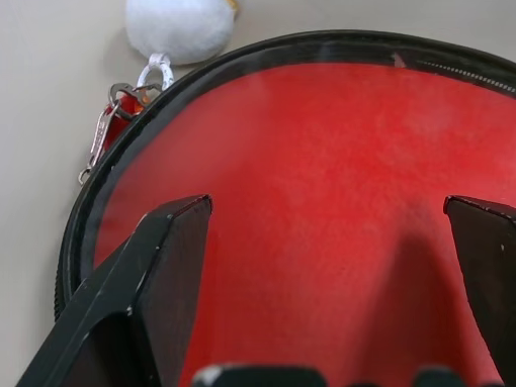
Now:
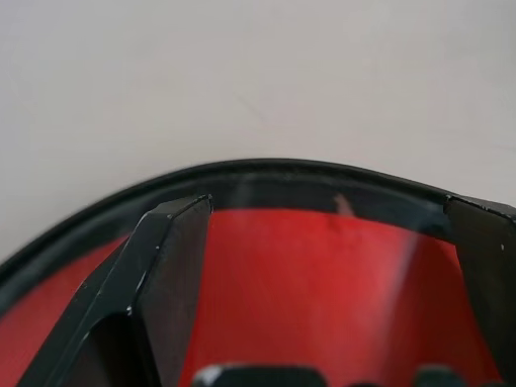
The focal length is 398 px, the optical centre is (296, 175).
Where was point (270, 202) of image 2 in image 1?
[351, 61]
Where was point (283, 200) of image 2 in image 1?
[361, 59]
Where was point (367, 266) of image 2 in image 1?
[424, 100]
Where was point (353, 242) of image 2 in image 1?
[413, 85]
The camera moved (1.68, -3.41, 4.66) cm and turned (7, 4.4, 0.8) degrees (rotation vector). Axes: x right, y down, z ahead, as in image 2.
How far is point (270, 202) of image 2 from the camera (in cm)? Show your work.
Same point in image 1: (351, 61)
Lens distortion: small
Without the rotation = (351, 61) rotated by (-7, -4.4, -0.8) degrees = (318, 112)
Disparity in y = 112 − 202 = -90 px
Pixels from centre = 112 − 175 = -63 px
Depth = (focal length × move down − pixels from centre × move ahead) ÷ disparity = (398 × (-3.41) − (-63) × 4.66) ÷ (-90) = (-1357.18 − (-293.58)) ÷ (-90) = -1063.6 ÷ (-90) = 11.8 cm
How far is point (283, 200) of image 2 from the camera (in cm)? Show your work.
Same point in image 1: (361, 59)
Lens distortion: small
Without the rotation = (361, 59) rotated by (-7, -4.4, -0.8) degrees = (327, 110)
Disparity in y = 110 − 200 = -90 px
Pixels from centre = 110 − 175 = -65 px
Depth = (focal length × move down − pixels from centre × move ahead) ÷ disparity = (398 × (-3.41) − (-65) × 4.66) ÷ (-90) = (-1357.18 − (-302.9)) ÷ (-90) = -1054.28 ÷ (-90) = 11.7 cm
